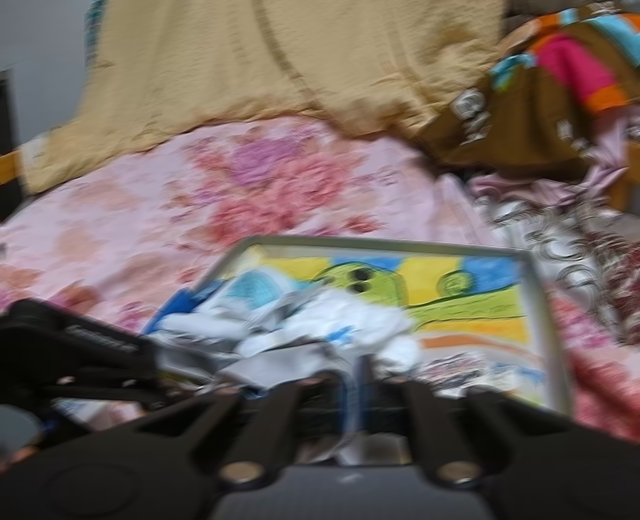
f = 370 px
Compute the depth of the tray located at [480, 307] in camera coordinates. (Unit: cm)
35.7
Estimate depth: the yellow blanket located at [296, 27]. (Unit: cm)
80.4
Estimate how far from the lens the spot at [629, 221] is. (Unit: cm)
33.7
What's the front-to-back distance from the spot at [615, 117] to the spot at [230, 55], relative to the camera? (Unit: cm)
41.2
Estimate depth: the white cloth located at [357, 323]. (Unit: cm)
24.0
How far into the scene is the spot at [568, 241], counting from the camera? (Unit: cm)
36.3
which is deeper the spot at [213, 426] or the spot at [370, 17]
spot at [370, 17]
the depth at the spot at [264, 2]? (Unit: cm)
80.3
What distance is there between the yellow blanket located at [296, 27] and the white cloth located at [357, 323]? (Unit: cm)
84.7
